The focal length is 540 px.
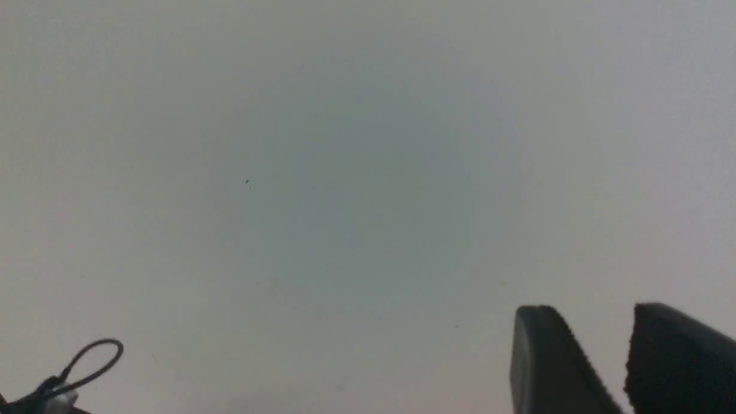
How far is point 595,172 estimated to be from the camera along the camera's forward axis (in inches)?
21.14

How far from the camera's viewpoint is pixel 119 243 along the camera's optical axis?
2.255ft

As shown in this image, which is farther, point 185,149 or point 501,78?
point 185,149

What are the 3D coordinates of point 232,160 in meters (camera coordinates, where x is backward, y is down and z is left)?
(-0.633, -0.054, 0.157)

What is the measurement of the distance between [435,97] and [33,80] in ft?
1.63

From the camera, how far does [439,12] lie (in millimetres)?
554

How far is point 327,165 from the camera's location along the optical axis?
0.61 meters

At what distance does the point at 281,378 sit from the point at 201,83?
0.36 m

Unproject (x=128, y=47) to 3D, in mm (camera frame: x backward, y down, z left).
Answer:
(-643, -186, 279)

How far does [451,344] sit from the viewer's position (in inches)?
23.53

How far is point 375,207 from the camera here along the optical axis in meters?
0.60

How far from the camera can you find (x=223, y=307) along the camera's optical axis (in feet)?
2.18

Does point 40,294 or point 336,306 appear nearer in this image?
point 336,306

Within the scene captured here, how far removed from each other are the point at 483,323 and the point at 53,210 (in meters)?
0.55

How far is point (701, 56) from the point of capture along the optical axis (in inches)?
19.71

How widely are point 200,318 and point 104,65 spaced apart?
1.059 feet

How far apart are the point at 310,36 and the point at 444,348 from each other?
371 millimetres

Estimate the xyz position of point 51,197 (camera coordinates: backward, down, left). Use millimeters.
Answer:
(-700, -12, 401)

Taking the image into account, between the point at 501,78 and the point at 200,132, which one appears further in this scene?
the point at 200,132

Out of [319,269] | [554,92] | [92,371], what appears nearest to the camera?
[554,92]

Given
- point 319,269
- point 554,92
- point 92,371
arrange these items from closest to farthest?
point 554,92, point 319,269, point 92,371

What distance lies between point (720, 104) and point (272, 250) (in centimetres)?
48.1

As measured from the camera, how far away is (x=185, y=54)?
62.8cm
